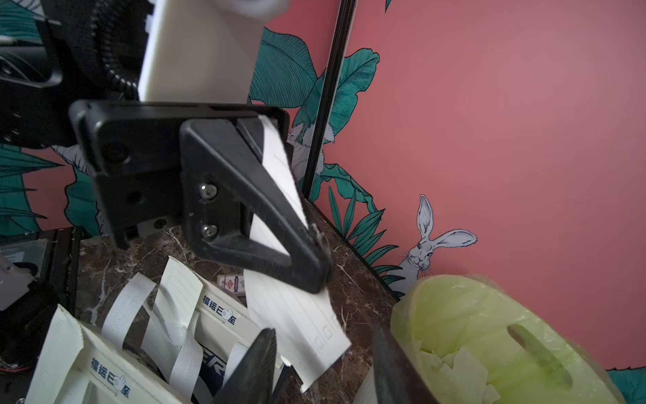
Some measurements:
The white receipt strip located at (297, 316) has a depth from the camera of 10 centimeters.
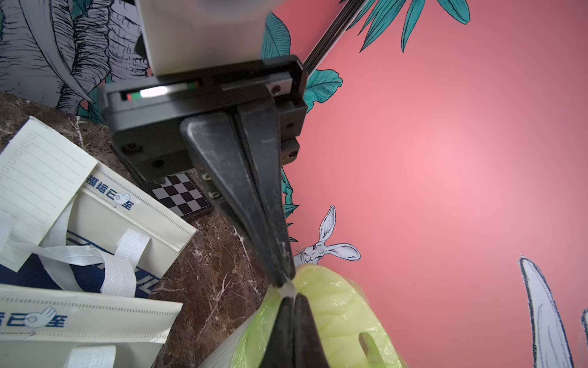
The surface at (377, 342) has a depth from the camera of 37 centimeters.
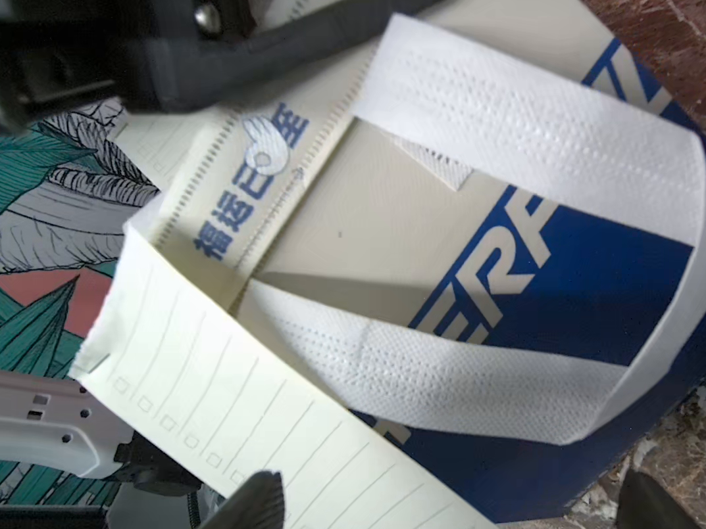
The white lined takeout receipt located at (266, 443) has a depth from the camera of 15 centimeters.
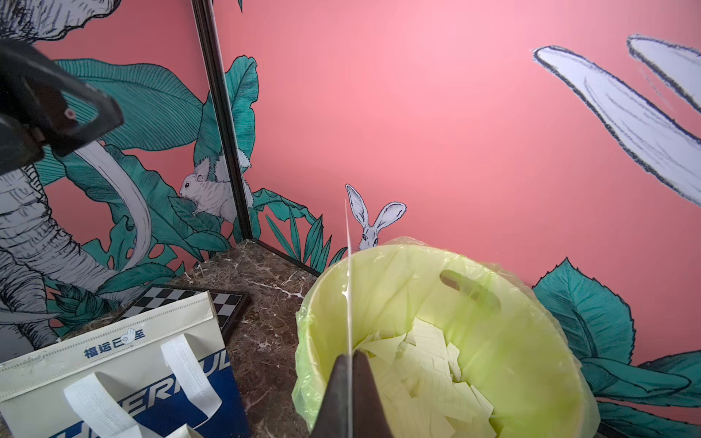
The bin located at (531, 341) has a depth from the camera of 27 centimeters.
